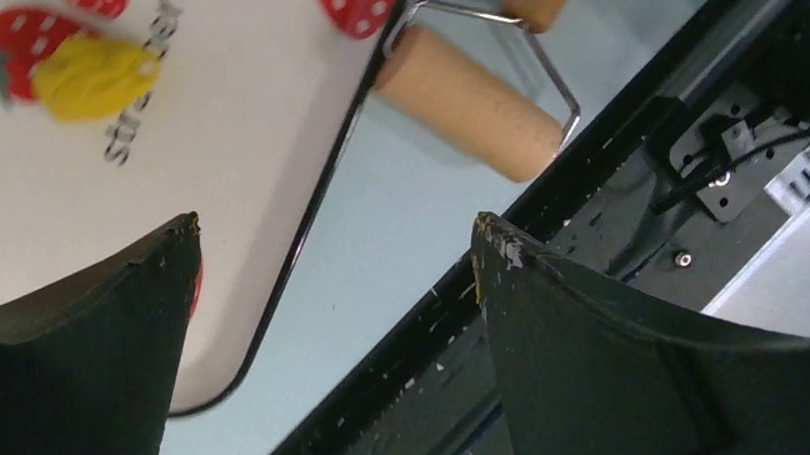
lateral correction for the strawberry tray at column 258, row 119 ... left
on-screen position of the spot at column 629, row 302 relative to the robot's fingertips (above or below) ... below
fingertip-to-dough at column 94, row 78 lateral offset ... 10.7 centimetres to the left
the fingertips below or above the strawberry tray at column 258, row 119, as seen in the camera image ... below
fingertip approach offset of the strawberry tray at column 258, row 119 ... 11.3 centimetres
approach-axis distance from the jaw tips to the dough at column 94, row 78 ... 9.8 centimetres
